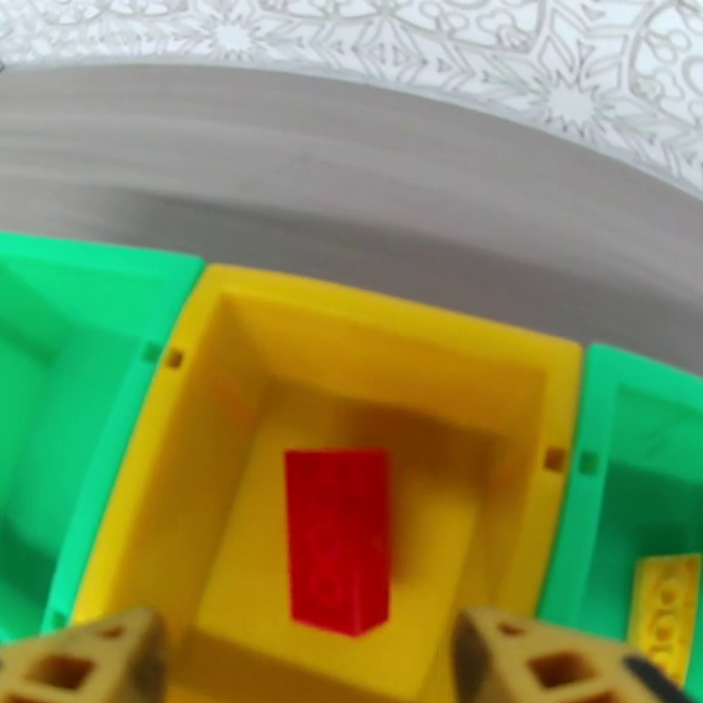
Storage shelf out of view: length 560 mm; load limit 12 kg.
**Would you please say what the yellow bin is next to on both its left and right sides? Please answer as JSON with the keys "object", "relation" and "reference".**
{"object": "yellow bin", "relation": "next to", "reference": "green bins"}

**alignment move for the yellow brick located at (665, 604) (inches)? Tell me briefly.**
Correction is 5.5 in to the right and 2.7 in down.

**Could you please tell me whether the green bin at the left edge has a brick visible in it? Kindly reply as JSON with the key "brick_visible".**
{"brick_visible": false}

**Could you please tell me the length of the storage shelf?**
The storage shelf is 560 mm long.

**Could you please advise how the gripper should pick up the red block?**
Please lower the open fingers on either side of the block, close them gently on its long sides, and lift straight up without bumping the walls around it.

